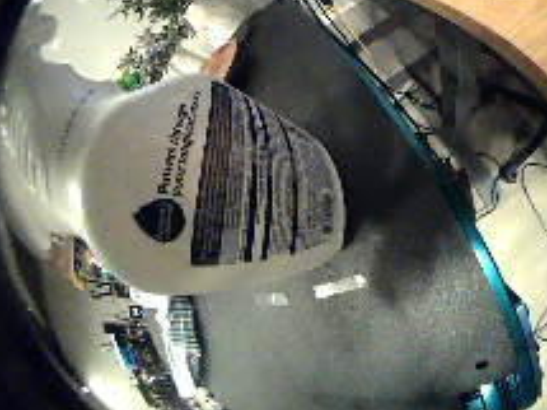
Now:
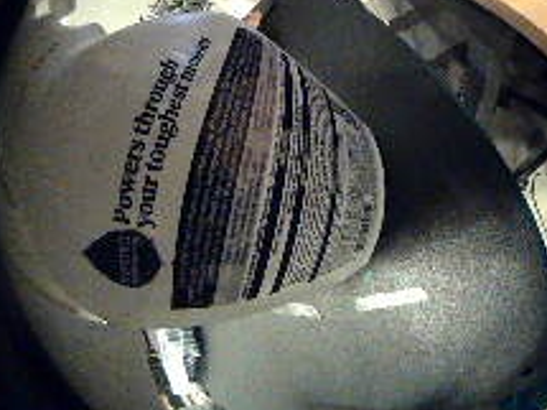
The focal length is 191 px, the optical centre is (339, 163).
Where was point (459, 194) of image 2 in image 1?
[397, 193]
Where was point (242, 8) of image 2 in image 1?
[222, 36]
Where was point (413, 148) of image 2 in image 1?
[360, 157]
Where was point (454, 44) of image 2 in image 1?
[434, 45]
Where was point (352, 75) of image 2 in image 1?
[314, 97]
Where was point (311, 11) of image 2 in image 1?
[284, 36]
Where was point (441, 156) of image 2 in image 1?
[382, 162]
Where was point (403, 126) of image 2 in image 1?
[352, 139]
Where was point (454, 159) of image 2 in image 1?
[392, 163]
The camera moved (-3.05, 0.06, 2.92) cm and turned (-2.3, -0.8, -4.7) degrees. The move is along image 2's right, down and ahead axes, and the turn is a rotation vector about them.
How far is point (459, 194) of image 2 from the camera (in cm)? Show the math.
In image 1: (397, 193)
Lens distortion: too large to triangulate
Estimated depth ≈ 10.2 cm
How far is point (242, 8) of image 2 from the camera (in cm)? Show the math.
In image 1: (222, 36)
Lens distortion: too large to triangulate
Estimated depth ≈ 29.7 cm
